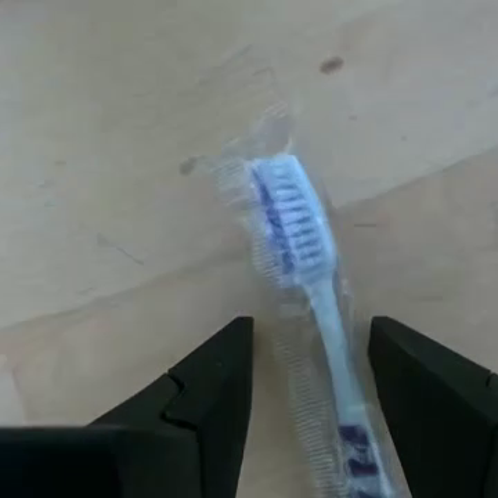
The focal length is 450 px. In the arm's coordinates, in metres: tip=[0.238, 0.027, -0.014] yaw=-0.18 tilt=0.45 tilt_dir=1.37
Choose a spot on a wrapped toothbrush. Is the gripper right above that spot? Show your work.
Wrapped toothbrush: at (306, 277)
Spot straight below the gripper: (310, 331)
Error right in the picture ≈ -0.001 m
Error up in the picture ≈ 0.013 m
Picture right, in the arm's axes = (cos(yaw), sin(yaw)) = (cos(-0.18), sin(-0.18)) = (0.984, -0.179)
Picture up, in the arm's axes = (-sin(yaw), cos(yaw)) = (0.179, 0.984)
Move = error right * picture right + error up * picture up = -0.001 * (0.984, -0.179) + 0.013 * (0.179, 0.984) = (0.001, 0.013) m
Target = tip + move = (0.238, 0.027) + (0.001, 0.013) = (0.239, 0.040) m
Length of the move = sqrt(0.001^2 + 0.013^2) = 0.013 m
Lined up (within 0.02 m)? 0.013 < 0.02, so yes
